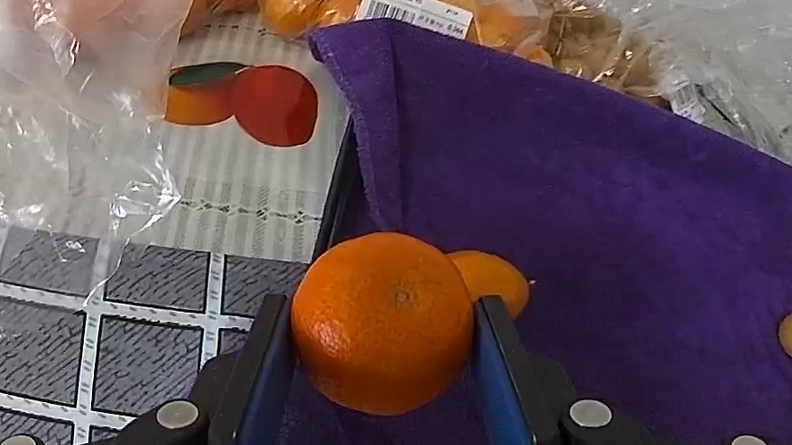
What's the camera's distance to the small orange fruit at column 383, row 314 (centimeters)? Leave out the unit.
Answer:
10.0
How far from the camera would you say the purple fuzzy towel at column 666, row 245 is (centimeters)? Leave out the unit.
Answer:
25.4
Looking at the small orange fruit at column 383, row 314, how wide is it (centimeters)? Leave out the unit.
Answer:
3.6
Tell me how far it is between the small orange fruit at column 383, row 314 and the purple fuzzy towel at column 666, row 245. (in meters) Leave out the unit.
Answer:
0.212
